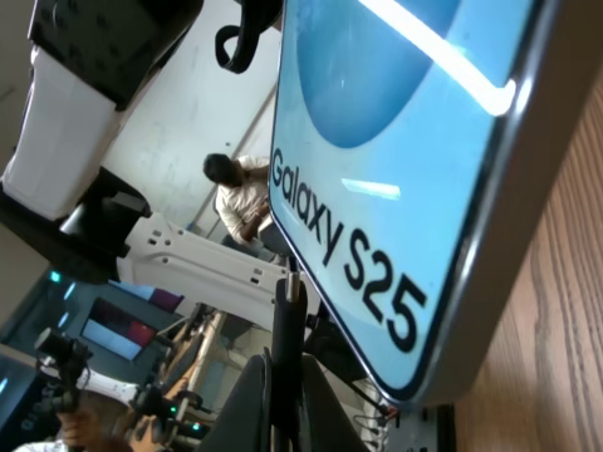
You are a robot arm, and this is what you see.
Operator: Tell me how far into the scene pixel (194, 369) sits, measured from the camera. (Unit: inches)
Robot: around 55.2 in
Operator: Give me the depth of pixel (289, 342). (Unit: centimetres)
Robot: around 8.7 cm
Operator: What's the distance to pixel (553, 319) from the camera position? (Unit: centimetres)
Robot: around 36.5 cm
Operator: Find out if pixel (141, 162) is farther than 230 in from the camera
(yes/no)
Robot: no
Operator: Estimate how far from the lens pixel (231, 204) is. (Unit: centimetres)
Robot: around 281.1 cm
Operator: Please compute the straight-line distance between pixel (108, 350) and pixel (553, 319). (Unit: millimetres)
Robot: around 2268 mm
